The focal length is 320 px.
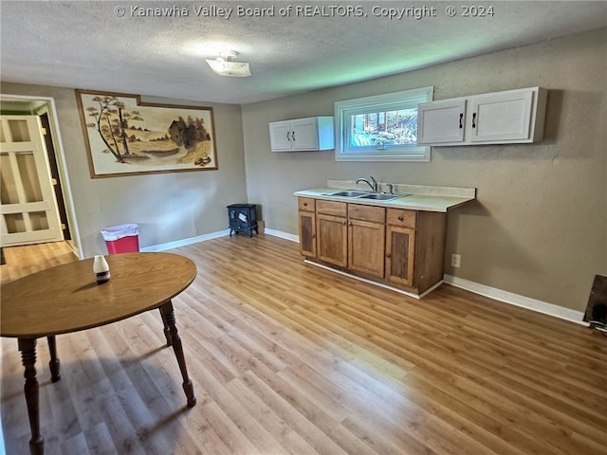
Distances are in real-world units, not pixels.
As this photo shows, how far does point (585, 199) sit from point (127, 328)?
3.77m

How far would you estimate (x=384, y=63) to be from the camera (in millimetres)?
2980

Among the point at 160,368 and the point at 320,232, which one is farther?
the point at 320,232

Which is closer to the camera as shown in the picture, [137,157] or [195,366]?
[195,366]

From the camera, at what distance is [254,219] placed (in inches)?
214

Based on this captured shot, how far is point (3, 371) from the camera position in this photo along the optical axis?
2.20 metres

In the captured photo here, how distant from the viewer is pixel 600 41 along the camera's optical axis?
222cm

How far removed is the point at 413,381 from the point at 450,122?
2107 millimetres

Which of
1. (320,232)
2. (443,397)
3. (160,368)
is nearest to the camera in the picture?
(443,397)

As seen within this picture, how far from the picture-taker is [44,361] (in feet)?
7.57

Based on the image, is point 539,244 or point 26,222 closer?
point 539,244

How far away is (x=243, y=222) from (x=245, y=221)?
4cm

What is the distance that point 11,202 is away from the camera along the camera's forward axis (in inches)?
203

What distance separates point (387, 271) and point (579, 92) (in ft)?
6.70

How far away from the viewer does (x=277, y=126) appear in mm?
4570

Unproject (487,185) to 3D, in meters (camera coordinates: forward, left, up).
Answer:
(2.90, -1.67, 0.38)

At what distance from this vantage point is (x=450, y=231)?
3229 mm

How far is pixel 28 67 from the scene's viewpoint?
2820 millimetres

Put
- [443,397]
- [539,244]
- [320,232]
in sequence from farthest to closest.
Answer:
[320,232], [539,244], [443,397]

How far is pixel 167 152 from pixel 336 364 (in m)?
3.90

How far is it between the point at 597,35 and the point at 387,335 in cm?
259

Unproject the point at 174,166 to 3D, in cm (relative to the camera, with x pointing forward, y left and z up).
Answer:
(479, 192, 91)

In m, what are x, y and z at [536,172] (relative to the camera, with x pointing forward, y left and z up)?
(2.61, -1.90, 0.45)
